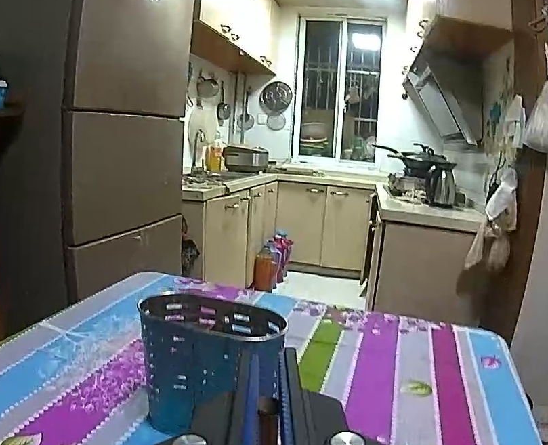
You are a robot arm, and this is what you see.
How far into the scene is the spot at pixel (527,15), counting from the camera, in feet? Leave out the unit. 4.2
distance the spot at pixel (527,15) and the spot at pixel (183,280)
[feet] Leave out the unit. 5.2
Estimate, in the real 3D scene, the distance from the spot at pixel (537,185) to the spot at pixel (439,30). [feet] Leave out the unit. 3.0
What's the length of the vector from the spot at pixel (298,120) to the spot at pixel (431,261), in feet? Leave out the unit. 7.6
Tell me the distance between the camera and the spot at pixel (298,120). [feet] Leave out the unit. 12.2
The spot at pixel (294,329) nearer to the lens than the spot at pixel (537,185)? Yep.
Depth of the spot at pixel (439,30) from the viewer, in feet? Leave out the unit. 5.7
